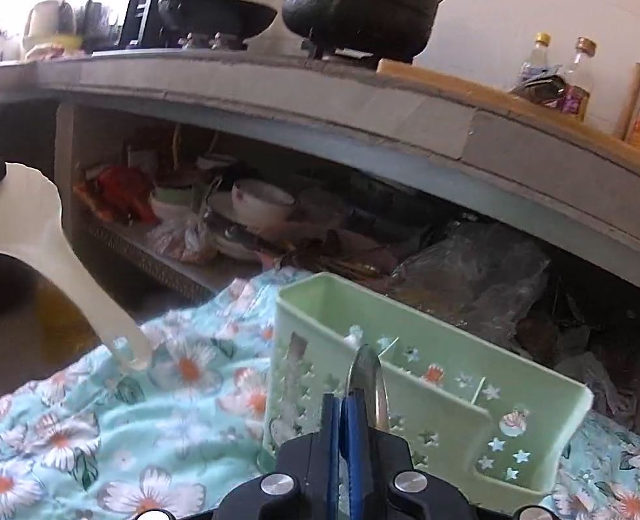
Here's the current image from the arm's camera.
farther item, the flowered cloth at (37,464) vs the spot at (392,282) = the spot at (392,282)
farther item, the spot at (192,479) vs the green star-punched caddy at (430,418) = the spot at (192,479)
farther item, the spot at (504,194) vs the spot at (498,468) = the spot at (504,194)
